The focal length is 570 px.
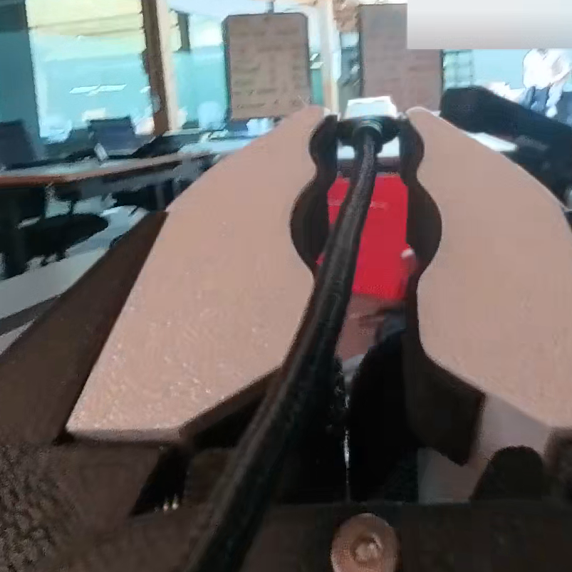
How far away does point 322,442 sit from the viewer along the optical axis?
0.103m

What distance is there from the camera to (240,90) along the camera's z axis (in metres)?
1.669

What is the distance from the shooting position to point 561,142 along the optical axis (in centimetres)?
37.4

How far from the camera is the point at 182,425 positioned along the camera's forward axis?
7.1 cm

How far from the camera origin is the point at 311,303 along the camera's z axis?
0.081 meters

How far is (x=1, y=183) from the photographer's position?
8.257 ft

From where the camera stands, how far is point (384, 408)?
0.361 feet

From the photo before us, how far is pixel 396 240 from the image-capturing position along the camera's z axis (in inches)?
22.08

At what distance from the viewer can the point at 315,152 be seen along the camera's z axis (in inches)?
4.24
